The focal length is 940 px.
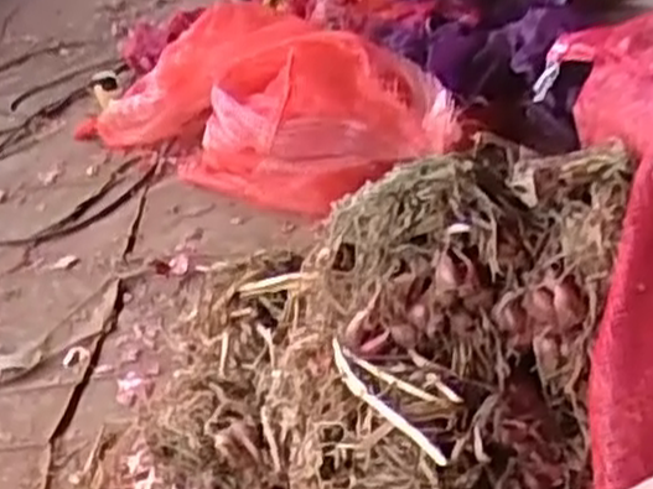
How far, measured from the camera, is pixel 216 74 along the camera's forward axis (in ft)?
5.853

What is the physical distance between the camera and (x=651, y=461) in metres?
0.884

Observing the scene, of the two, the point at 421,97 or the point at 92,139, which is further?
the point at 92,139

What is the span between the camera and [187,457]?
984mm

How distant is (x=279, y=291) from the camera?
1.148m

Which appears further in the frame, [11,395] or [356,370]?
[11,395]

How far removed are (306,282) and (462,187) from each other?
0.225 m

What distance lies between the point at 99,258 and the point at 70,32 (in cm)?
124.6

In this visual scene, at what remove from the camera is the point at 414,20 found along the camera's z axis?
207.9cm

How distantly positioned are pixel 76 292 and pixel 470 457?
30.24 inches

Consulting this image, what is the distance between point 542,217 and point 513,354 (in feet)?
0.462

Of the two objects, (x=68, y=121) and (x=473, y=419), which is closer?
(x=473, y=419)

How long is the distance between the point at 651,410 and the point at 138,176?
1.140 meters

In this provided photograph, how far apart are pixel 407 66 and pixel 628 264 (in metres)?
0.865

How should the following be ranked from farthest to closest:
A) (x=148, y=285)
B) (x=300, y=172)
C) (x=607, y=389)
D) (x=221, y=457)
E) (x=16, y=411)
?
(x=300, y=172), (x=148, y=285), (x=16, y=411), (x=221, y=457), (x=607, y=389)

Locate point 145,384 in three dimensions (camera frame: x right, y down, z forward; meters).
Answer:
(-0.236, 0.183, 1.215)

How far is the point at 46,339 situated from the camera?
1.322 meters

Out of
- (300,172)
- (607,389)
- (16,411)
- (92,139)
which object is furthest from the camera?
(92,139)

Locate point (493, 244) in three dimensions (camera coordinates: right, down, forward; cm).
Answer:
(16.1, 0.0, 92.9)

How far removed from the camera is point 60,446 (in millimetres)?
1126

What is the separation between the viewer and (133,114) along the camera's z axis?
1.854 m

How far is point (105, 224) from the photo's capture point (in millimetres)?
1603

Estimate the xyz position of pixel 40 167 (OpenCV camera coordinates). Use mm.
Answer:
(-561, -151, 1810)
